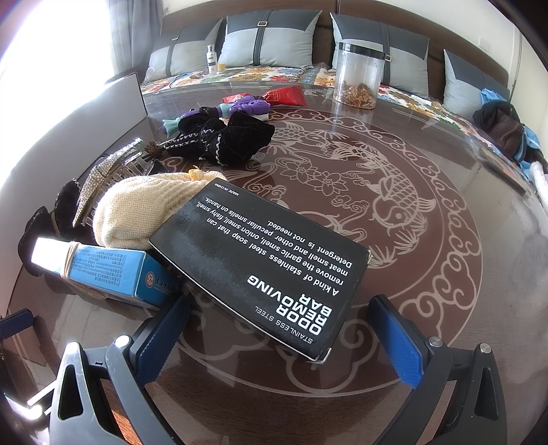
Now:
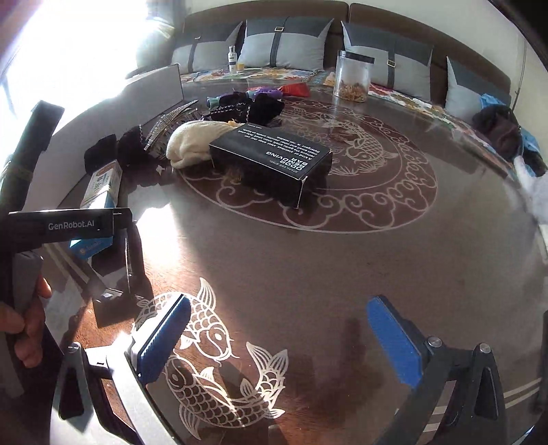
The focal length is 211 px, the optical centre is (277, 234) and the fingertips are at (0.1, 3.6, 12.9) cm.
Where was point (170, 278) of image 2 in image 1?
out of view
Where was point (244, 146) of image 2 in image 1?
[207, 258]
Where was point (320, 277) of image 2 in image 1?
out of view
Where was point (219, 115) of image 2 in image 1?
[177, 150]
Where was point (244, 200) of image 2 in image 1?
[223, 345]
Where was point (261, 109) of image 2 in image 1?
[237, 140]
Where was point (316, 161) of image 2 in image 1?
[347, 299]
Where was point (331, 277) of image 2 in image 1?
out of view
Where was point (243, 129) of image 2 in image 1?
[205, 200]
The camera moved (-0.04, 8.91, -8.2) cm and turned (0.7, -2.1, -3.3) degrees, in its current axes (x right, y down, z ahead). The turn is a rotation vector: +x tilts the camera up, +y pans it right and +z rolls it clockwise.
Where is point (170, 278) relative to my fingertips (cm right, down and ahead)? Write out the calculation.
In image 1: out of view, so can't triangulate
Estimated depth ≈ 13.7 cm
Right of the camera ≈ -7.8 cm
Down from the camera ≈ 3.2 cm
From the fingertips = (right, down, depth) - fingertips = (-7.8, 3.2, 13.7) - (0.1, 3.6, 12.9) = (-7.9, -0.4, 0.8) cm
Would the fingertips close on that exact spot? no
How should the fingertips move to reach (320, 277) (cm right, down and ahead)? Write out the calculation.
In image 1: out of view, so can't triangulate
Estimated depth ≈ 14.0 cm
Right of the camera = (x - centre x) · depth / focal length = (320 - 277) · 14.0 / 211 = 2.9 cm
Down from the camera = (y - centre y) · depth / focal length = (277 - 234) · 14.0 / 211 = 2.9 cm
From the fingertips = (right, down, depth) - fingertips = (2.9, 2.9, 14.0) - (0.1, 3.6, 12.9) = (2.8, -0.7, 1.1) cm
Would the fingertips close on that exact spot? maybe
